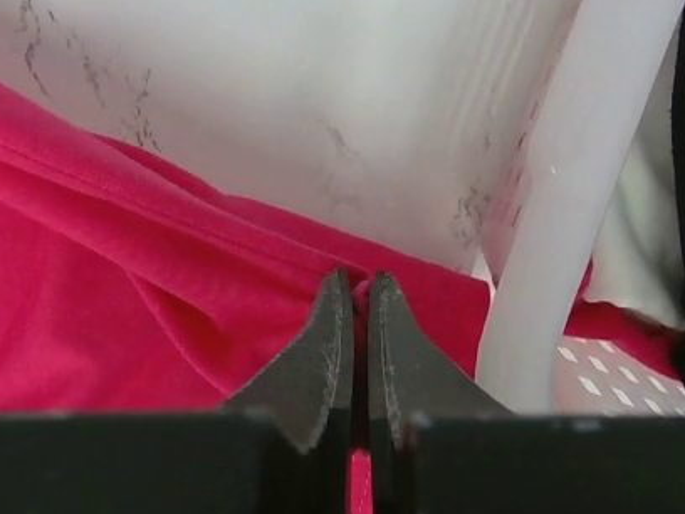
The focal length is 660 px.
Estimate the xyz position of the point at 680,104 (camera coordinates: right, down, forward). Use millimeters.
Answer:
(83, -37, 154)

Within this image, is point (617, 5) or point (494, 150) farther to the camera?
point (494, 150)

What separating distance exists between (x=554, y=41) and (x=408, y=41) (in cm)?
5.0

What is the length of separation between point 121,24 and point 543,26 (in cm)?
13.1

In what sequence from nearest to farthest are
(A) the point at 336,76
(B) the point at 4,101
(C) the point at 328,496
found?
(C) the point at 328,496 < (B) the point at 4,101 < (A) the point at 336,76

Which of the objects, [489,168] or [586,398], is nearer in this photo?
[586,398]

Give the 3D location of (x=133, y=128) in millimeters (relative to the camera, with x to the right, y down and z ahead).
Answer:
(-61, -38, 192)

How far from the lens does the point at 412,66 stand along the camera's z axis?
0.664 ft

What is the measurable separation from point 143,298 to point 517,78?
0.134m

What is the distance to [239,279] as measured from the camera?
161 millimetres

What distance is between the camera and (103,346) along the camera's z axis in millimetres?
182

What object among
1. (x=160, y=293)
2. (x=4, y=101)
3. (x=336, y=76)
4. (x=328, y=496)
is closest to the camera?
(x=328, y=496)

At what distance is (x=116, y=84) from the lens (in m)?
0.189

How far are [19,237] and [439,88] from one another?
0.424ft

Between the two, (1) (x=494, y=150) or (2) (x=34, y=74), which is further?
(1) (x=494, y=150)

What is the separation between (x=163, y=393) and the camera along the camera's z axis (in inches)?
7.29

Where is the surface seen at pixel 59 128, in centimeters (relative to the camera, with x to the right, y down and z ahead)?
(-6.5, -2.9, 15.1)

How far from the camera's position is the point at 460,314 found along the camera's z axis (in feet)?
0.599

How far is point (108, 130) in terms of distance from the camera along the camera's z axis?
7.53 inches

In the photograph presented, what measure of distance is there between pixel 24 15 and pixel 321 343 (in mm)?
140

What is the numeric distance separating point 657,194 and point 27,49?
0.179 metres

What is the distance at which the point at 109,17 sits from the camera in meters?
0.185

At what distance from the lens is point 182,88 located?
0.630ft
